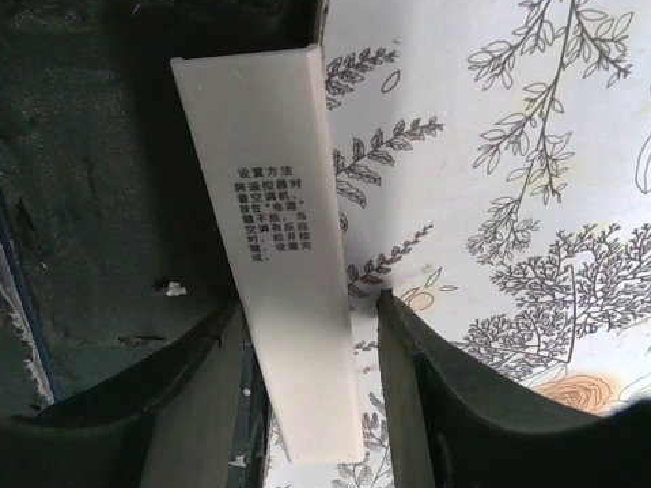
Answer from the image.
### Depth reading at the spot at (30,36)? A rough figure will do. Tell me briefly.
About 9 centimetres from the camera.

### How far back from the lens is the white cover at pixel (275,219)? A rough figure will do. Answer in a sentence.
The depth is 12 centimetres.

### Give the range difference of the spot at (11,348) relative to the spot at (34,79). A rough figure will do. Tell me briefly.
4 centimetres farther.

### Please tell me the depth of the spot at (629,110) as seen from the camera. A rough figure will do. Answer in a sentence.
That's 12 centimetres.

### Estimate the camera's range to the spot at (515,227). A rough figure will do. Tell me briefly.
Approximately 14 centimetres.

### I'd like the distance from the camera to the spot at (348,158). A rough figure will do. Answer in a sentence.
It's about 12 centimetres away.

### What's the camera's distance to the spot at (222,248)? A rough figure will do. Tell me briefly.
Maybe 13 centimetres.

